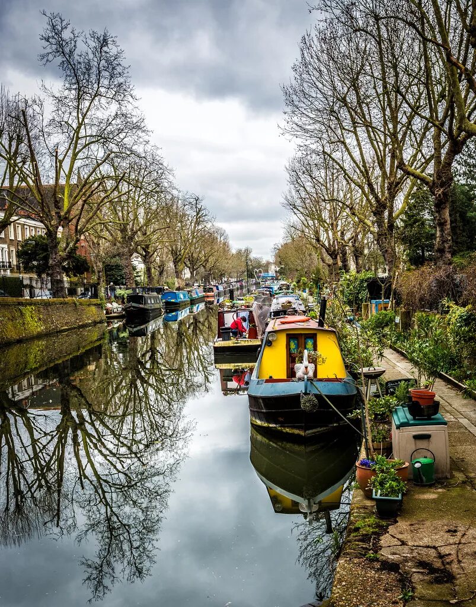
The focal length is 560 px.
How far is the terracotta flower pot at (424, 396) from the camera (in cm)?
736.3
